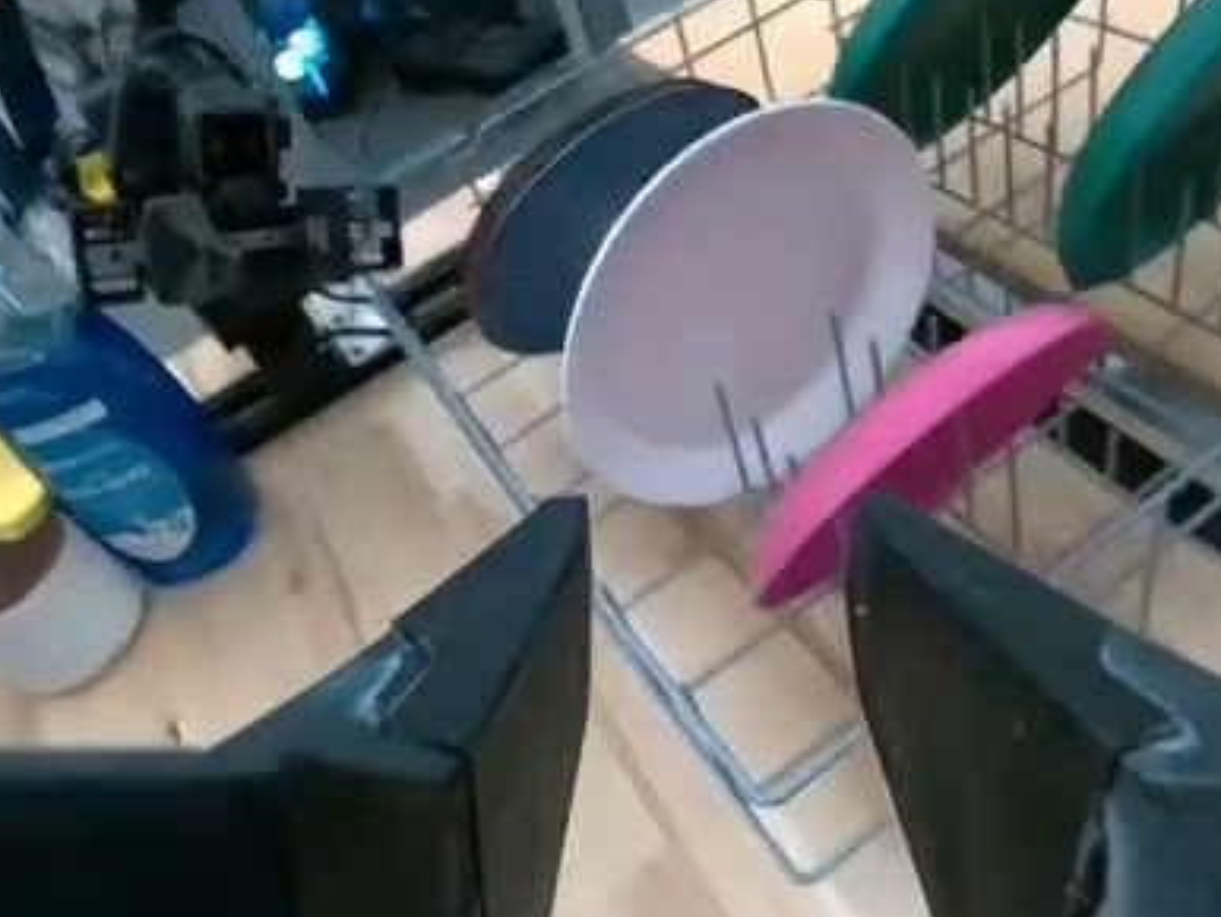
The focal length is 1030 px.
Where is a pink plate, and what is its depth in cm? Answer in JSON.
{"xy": [953, 412], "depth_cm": 38.1}
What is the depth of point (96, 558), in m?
0.68
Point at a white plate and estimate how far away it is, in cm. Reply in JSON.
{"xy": [770, 238], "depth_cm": 51.7}
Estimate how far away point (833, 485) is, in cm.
39.6
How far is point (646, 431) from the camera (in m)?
0.54
